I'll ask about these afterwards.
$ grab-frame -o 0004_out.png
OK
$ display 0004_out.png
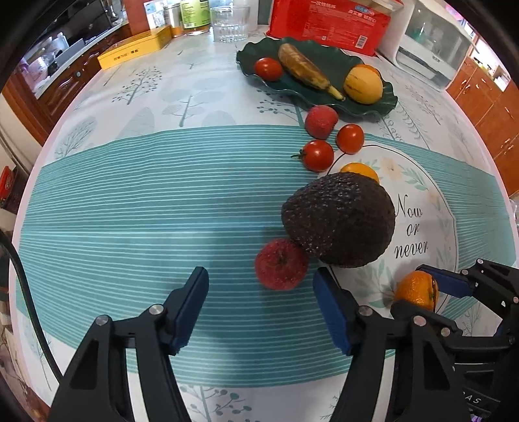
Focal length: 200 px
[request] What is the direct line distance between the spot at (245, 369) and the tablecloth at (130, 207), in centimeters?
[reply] About 15.8cm apart.
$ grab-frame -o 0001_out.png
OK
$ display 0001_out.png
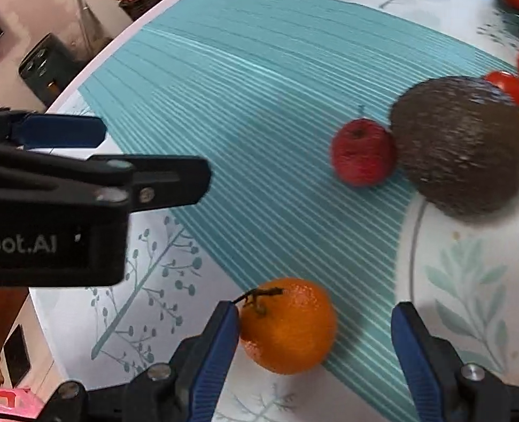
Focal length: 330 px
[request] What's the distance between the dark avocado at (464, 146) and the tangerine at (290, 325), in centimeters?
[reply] 9.4cm
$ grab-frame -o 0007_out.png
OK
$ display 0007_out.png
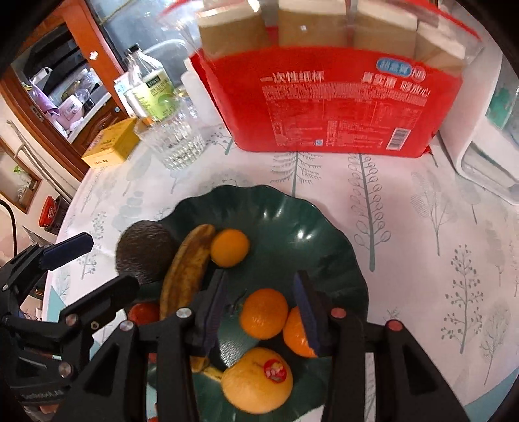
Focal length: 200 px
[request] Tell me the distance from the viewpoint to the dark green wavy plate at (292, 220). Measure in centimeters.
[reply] Roughly 18.5cm from the viewpoint.
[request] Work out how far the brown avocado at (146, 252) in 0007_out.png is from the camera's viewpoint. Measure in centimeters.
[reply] About 15.2cm from the camera.
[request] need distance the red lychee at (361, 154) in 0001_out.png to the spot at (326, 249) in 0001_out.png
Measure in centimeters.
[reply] Looks like 4.9cm.
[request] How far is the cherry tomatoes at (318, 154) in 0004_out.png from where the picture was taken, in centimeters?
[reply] Estimated at 15.0cm.
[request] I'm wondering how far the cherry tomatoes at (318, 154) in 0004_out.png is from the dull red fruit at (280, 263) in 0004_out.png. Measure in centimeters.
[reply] That's roughly 9.4cm.
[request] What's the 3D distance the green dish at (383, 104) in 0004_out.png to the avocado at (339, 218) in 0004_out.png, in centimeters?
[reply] They're about 22.6cm apart.
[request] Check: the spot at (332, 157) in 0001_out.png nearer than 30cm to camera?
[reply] yes
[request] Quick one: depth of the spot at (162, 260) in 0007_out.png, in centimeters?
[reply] Roughly 16.1cm.
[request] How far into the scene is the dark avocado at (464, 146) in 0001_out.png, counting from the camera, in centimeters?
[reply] 10.1cm or so.
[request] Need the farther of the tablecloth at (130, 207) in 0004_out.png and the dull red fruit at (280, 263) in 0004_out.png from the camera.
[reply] Looks like the tablecloth.
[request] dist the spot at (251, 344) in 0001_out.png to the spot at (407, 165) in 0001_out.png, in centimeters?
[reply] I get 9.7cm.
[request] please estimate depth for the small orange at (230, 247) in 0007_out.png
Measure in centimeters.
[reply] 17.2cm from the camera.
